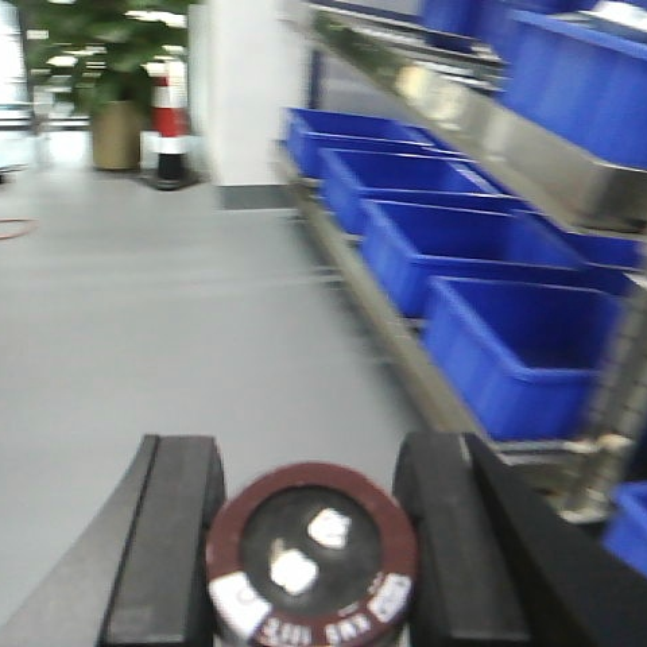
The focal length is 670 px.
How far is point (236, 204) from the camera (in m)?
2.942
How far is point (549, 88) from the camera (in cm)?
107.3
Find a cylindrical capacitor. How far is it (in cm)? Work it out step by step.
Location: (313, 558)
Edges: (205, 554), (417, 554)
Span in pixels = 417 - 205 = 212 px
Actual span ≈ 3.1 cm
Depth = focal length · actual span / span in pixels = 670 · 3.1 / 212 = 9.8 cm
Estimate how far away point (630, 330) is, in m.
0.964
